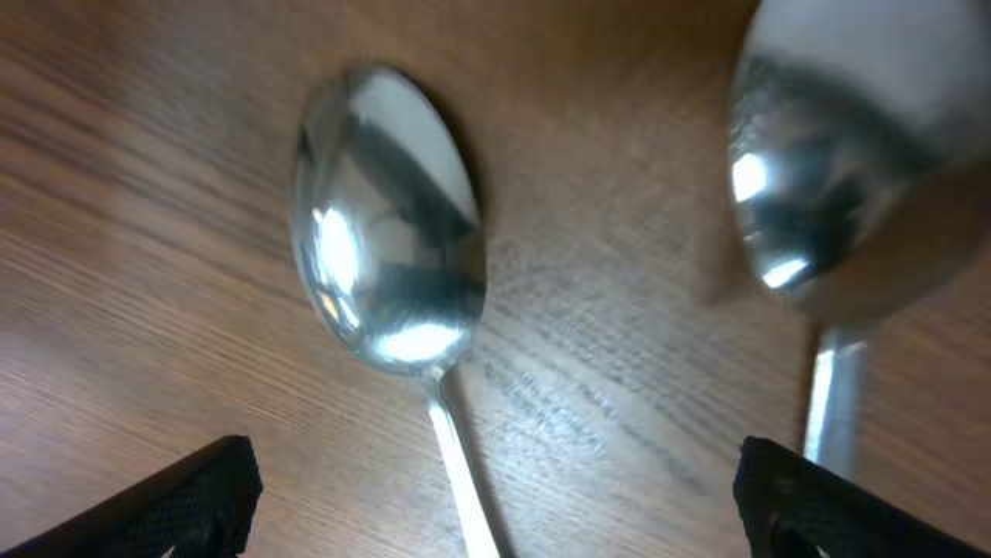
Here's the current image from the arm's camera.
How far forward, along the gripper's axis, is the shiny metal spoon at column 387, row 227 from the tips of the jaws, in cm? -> 2.6
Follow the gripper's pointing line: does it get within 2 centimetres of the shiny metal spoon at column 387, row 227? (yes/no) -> No.
